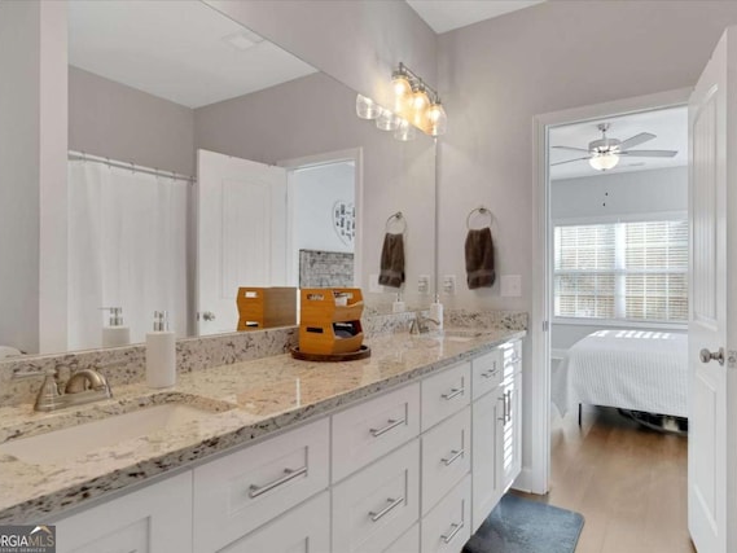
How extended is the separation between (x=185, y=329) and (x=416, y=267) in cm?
159

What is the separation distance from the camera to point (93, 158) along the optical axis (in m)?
1.21

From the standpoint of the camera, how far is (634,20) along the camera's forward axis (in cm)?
223

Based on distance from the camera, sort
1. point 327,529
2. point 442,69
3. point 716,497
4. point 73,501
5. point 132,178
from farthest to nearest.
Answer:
point 442,69, point 716,497, point 132,178, point 327,529, point 73,501

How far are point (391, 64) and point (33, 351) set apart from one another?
214cm

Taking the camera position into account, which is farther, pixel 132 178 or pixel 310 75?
pixel 310 75

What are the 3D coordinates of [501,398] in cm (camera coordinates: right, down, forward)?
(64, 58, 215)

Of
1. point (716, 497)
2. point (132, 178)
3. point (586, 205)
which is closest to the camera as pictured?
point (132, 178)

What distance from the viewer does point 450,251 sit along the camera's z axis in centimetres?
277

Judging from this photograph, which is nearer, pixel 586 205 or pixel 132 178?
pixel 132 178

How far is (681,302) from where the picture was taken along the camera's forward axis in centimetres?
531

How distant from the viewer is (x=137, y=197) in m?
1.31

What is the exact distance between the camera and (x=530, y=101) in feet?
8.22

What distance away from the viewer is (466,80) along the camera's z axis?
108 inches

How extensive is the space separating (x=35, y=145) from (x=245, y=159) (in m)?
0.68

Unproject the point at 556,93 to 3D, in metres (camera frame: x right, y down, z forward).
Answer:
(1.02, -0.99, 2.43)

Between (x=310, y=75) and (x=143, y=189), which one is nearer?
(x=143, y=189)

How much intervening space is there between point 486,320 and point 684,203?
14.2 ft

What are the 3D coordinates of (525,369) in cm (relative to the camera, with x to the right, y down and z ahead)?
(88, 52, 252)

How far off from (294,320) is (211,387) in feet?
2.08

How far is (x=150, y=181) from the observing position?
52.9 inches

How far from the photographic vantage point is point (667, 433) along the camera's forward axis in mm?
3347

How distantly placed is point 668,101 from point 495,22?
3.52 ft
